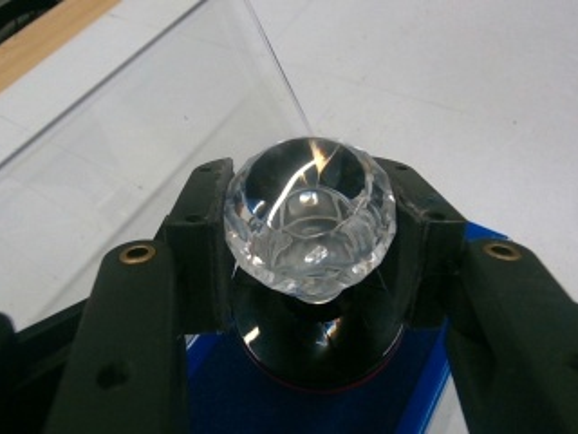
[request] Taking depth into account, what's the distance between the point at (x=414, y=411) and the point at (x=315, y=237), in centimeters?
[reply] 7.9 cm
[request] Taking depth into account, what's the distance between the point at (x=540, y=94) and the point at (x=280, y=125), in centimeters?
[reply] 14.1 cm
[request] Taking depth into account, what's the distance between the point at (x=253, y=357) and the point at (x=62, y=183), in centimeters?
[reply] 17.2 cm
